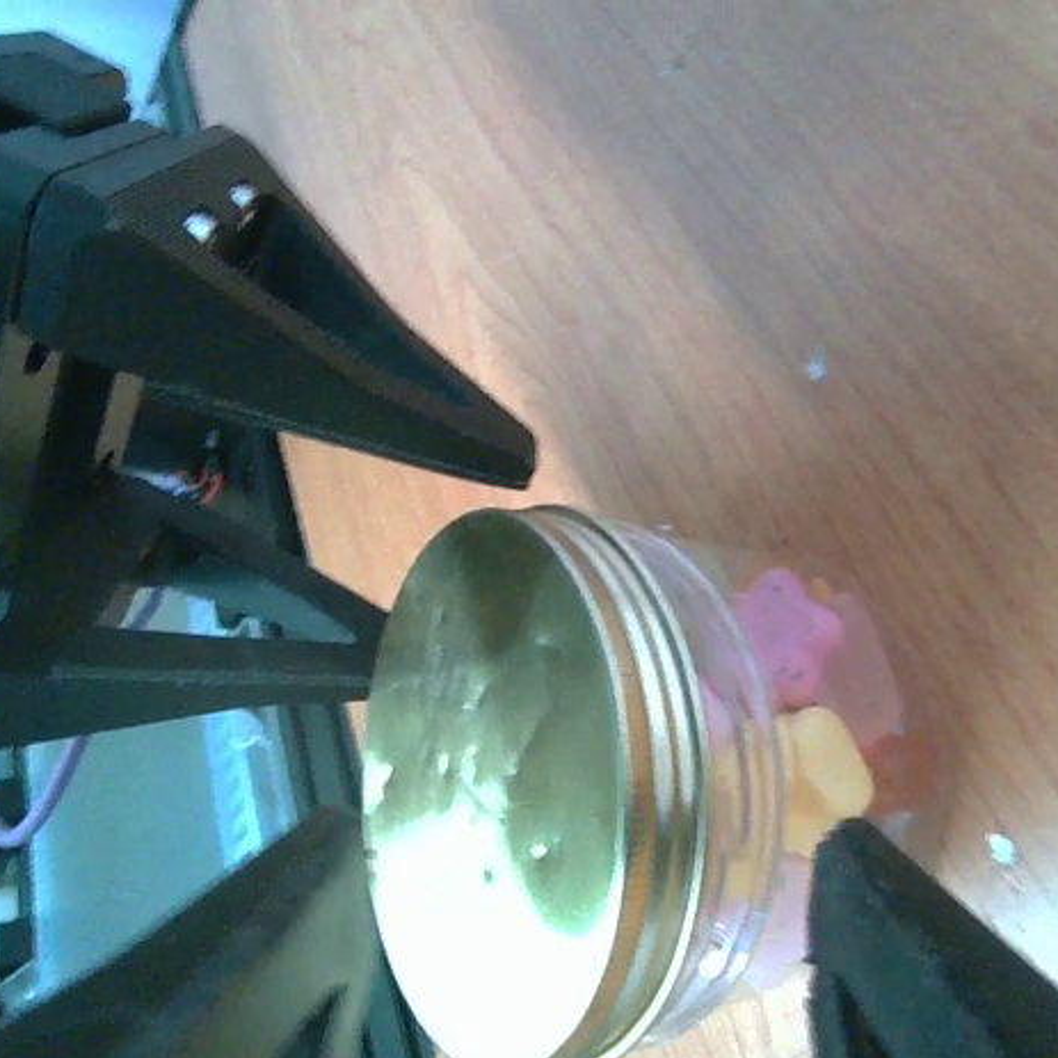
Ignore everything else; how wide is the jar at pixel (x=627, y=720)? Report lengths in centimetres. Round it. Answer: Around 10 centimetres, I'd say.
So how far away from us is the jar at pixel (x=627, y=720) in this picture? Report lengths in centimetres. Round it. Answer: About 11 centimetres from the camera.
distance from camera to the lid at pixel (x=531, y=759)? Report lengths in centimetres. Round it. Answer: About 12 centimetres.
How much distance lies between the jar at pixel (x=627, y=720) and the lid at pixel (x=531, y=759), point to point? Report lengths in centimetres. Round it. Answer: Around 2 centimetres, point to point.
